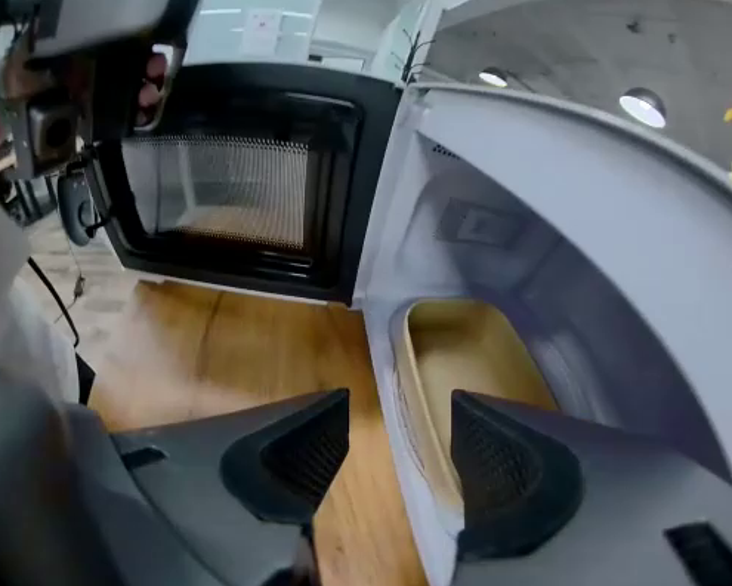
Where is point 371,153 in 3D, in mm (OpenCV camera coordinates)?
(2, -102, 147)

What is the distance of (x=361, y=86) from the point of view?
113mm

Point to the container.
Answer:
(484, 349)

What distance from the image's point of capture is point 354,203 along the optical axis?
0.583ft

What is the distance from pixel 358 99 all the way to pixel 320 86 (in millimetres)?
28

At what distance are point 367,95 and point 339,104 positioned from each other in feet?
0.066

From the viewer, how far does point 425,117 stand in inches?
4.44

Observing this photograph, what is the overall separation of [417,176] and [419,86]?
0.062 meters

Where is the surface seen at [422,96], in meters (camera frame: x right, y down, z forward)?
(0.031, -0.126, 0.112)

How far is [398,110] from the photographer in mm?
121

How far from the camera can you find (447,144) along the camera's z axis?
0.098 meters

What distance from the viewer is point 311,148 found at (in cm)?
15.3

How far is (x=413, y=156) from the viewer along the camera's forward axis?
5.50 inches

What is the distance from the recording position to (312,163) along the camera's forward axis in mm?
163

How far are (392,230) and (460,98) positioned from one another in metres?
0.113
